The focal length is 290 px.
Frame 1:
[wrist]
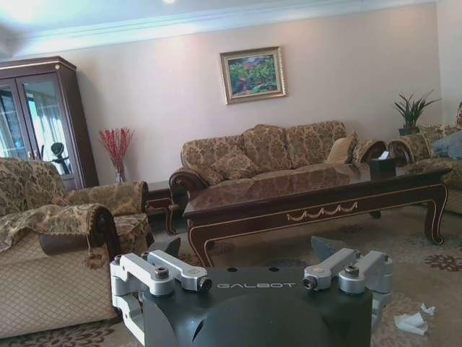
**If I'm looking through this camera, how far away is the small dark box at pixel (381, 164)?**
about 195 centimeters

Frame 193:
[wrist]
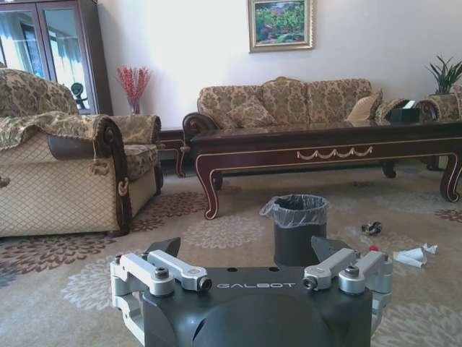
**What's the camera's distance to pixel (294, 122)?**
about 324 centimeters

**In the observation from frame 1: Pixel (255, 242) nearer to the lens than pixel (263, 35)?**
yes

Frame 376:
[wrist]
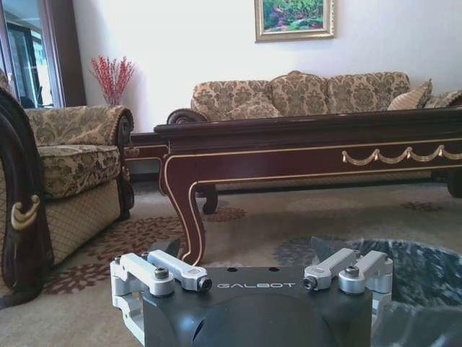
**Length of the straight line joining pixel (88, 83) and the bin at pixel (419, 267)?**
about 322 centimeters

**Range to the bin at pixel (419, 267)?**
about 49 centimeters

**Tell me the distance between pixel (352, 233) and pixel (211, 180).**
about 70 centimeters

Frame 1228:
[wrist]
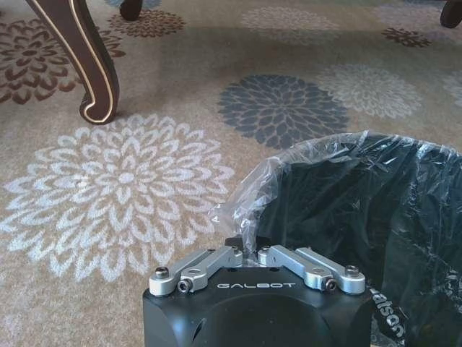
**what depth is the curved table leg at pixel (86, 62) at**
about 60 centimeters

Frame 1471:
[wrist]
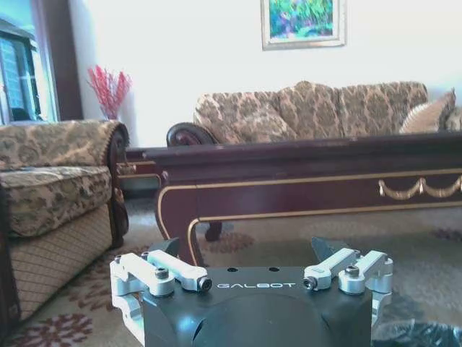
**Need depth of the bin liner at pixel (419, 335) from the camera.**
about 38 centimeters

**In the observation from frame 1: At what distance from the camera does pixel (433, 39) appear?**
about 382 centimeters

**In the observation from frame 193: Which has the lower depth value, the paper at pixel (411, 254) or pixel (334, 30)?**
the paper at pixel (411, 254)

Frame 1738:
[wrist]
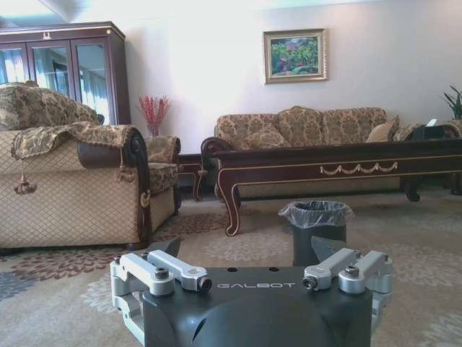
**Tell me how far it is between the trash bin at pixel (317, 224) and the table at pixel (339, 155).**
about 75 centimeters

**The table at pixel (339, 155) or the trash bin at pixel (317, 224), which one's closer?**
the trash bin

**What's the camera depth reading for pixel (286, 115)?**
about 345 centimeters

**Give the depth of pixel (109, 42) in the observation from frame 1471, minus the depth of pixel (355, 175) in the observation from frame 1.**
74 centimeters

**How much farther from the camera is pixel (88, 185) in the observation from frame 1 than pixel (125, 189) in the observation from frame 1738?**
180 centimeters

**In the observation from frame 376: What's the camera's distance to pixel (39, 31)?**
about 248 centimeters

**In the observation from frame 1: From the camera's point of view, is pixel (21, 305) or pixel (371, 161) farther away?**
pixel (371, 161)

